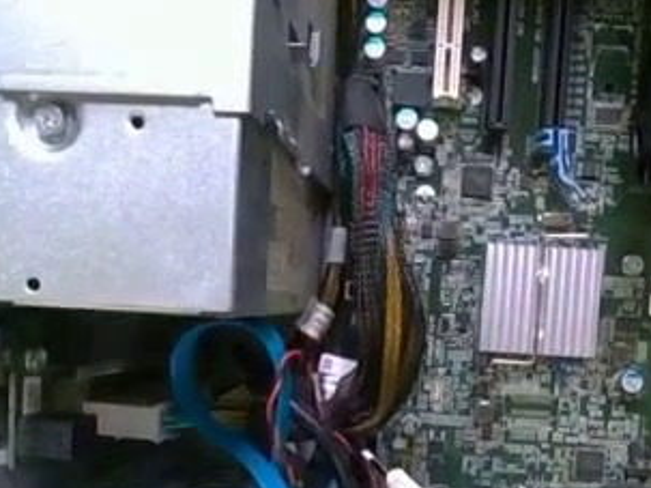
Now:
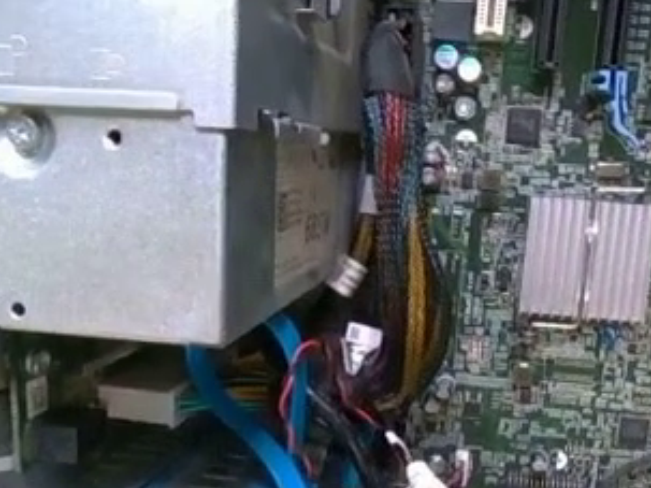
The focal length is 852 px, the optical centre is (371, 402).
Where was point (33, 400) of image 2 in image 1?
[28, 398]
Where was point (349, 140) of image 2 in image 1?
[318, 189]
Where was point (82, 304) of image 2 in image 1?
[97, 278]
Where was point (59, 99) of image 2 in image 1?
[87, 87]
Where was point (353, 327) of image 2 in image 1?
[326, 358]
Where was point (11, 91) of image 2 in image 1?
[42, 81]
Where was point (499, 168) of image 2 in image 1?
[456, 219]
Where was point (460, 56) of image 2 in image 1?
[419, 119]
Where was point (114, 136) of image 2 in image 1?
[137, 121]
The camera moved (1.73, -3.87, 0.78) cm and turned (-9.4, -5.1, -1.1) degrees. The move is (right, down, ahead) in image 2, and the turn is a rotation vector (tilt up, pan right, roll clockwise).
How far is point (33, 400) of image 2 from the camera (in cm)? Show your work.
In image 1: (28, 398)
Lens distortion: small
Without the rotation = (28, 398) rotated by (9.4, 5.1, 1.1) degrees = (111, 253)
Disparity in y = 253 - 400 = -147 px
Pixels from centre = 253 - 402 = -149 px
Depth = (focal length * move down - pixels from centre * move ahead) / disparity = (852 * (-3.87) - (-149) * 0.78) / (-147) = (-3297.24 - (-116.22)) / (-147) = -3181.02 / (-147) = 21.6 cm
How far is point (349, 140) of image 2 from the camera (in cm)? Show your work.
In image 1: (318, 189)
Lens distortion: small
Without the rotation = (318, 189) rotated by (9.4, 5.1, 1.1) degrees = (399, 33)
Disparity in y = 33 - 140 = -107 px
Pixels from centre = 33 - 402 = -369 px
Depth = (focal length * move down - pixels from centre * move ahead) / disparity = (852 * (-3.87) - (-369) * 0.78) / (-107) = (-3297.24 - (-287.82)) / (-107) = -3009.42 / (-107) = 28.1 cm
